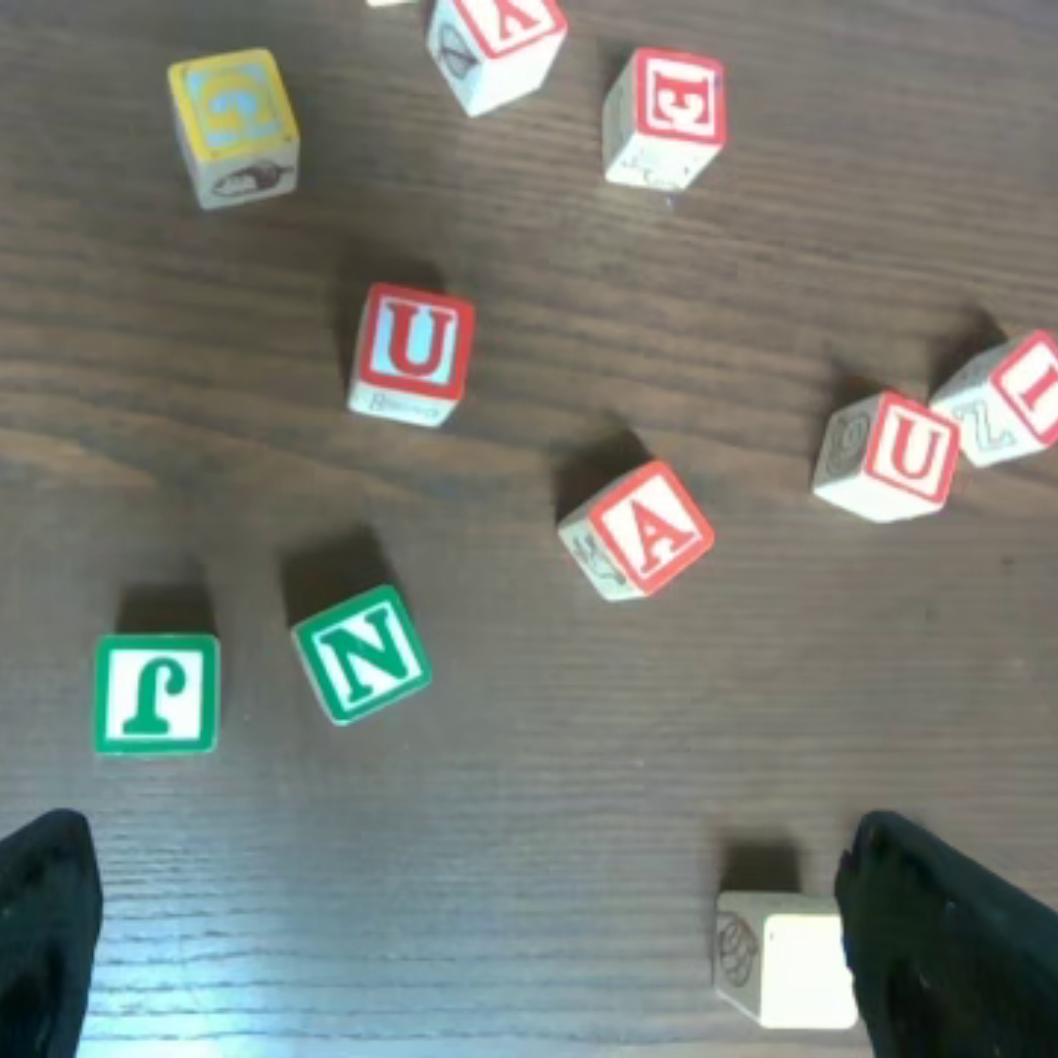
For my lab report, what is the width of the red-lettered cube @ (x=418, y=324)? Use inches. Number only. 1.2
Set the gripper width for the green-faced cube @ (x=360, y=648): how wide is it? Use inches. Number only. 1.2
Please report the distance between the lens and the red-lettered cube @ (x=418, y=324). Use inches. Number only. 10.6
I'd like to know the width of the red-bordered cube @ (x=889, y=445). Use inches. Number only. 1.5
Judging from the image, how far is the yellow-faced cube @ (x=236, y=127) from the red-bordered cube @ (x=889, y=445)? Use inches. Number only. 8.5
